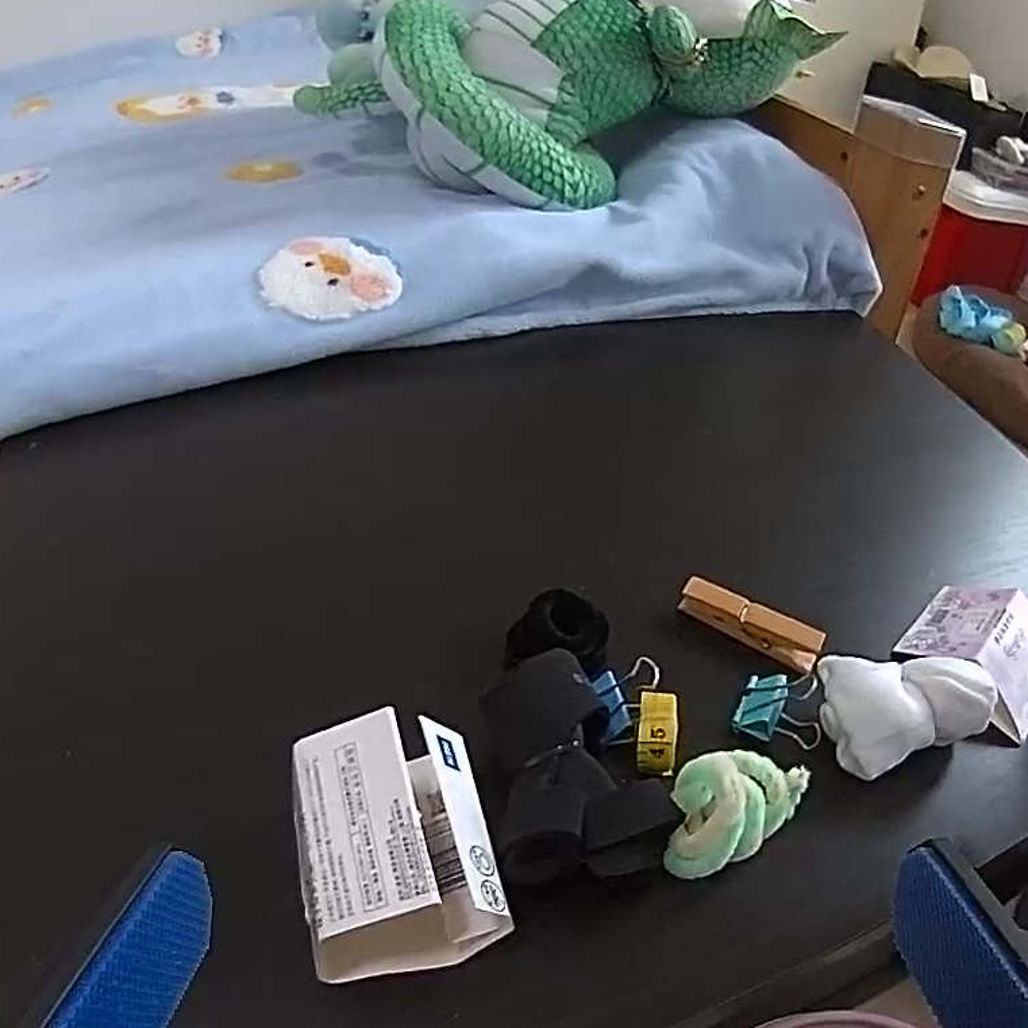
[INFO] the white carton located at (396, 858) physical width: 2.1 in.
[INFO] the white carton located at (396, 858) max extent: 3.0 in.
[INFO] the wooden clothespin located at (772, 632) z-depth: 12.7 in.
